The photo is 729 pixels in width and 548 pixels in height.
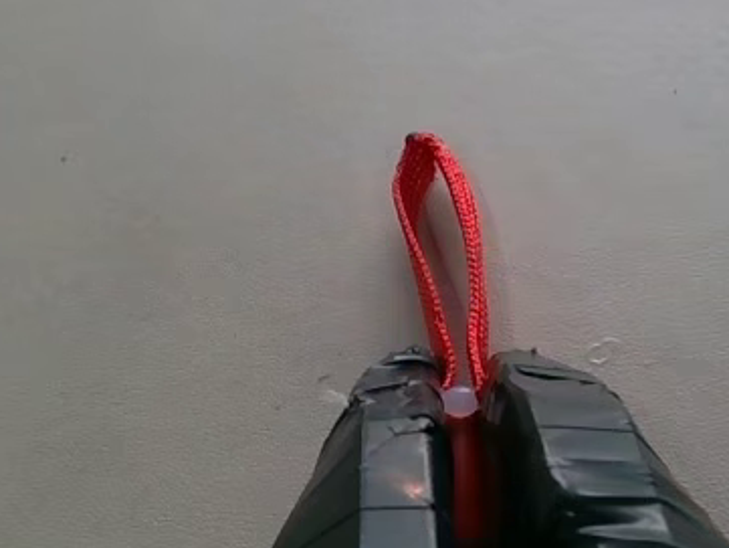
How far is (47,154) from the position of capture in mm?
155

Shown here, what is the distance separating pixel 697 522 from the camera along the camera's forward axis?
0.066m

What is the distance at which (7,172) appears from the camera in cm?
15.3

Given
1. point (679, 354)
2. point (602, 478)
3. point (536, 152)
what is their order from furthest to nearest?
point (536, 152) > point (679, 354) > point (602, 478)

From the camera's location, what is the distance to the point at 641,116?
0.448 ft

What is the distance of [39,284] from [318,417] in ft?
0.185

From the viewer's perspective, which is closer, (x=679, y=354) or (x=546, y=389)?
(x=546, y=389)

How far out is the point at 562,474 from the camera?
0.217 feet

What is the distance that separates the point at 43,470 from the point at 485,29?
0.372 ft

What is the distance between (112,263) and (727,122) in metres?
0.105

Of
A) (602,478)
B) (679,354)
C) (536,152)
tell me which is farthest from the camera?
(536,152)

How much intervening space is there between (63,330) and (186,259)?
22 mm

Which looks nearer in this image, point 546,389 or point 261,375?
point 546,389

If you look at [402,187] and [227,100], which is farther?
[227,100]

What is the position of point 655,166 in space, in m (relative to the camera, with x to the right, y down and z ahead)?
(0.047, -0.017, 0.128)

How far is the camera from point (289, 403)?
11.0 centimetres

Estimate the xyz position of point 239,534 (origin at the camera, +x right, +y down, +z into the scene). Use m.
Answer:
(-0.015, 0.032, 0.097)

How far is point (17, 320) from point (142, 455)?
37mm

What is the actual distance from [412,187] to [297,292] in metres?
0.025

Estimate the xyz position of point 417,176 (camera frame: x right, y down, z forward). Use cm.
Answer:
(0.8, -1.5, 12.7)

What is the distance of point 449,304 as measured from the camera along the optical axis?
11.6 cm

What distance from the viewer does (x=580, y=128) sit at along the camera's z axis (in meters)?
0.137

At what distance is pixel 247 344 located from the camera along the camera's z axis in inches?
4.61
